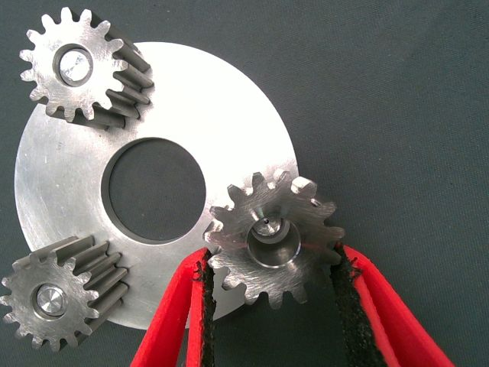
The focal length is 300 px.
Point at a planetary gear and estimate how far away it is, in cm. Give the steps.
Pixel: (89, 69)
Edge pixels: (48, 114), (119, 32)
Span in pixels = sqrt((119 - 48)^2 + (114 - 32)^2) = 108 px
Physical span: about 4.2 cm
Distance = focal length * physical span / span in pixels = 300 * 4.2 / 108 = 11.7 cm
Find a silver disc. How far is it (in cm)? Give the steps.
Pixel: (208, 108)
Edge pixels: (74, 234), (237, 70)
Span in pixels = sqrt((237 - 74)^2 + (234 - 70)^2) = 231 px
Physical span: about 10.9 cm
Distance = focal length * physical span / span in pixels = 300 * 10.9 / 231 = 14.2 cm
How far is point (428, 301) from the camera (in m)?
0.146
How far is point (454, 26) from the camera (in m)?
0.131
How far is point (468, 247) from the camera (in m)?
0.142
